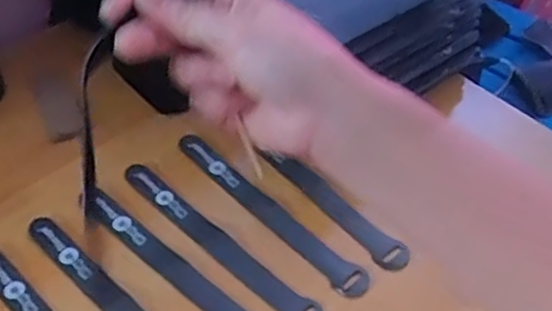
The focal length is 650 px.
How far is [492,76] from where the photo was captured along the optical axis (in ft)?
2.643

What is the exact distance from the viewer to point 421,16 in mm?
531

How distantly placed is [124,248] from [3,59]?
0.274 metres

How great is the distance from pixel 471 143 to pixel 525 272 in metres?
0.070

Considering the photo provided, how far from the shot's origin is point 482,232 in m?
0.320

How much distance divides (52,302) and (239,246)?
13.4 cm

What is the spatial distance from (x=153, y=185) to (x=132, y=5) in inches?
9.28

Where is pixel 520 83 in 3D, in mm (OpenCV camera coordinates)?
(289, -85, 759)

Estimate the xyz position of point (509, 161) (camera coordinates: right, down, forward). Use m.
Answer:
(0.117, 0.003, 0.322)

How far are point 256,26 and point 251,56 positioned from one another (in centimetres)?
1.6

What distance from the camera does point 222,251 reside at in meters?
0.483

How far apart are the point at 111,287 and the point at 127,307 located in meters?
0.022

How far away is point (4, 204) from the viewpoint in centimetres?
51.7

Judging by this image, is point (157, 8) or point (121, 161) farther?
point (121, 161)

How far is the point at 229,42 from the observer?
307 mm

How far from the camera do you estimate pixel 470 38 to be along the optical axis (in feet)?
2.008

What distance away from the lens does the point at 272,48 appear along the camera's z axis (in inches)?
11.85

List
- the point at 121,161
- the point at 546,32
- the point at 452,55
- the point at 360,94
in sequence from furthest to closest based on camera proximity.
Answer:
the point at 546,32 > the point at 452,55 > the point at 121,161 > the point at 360,94

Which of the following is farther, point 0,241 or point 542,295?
point 0,241

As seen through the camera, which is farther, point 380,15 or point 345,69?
point 380,15

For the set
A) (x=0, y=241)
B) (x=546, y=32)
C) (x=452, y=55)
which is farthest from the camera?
(x=546, y=32)

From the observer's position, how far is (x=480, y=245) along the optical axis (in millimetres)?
322

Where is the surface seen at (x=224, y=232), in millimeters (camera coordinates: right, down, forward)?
(-38, 58, 492)
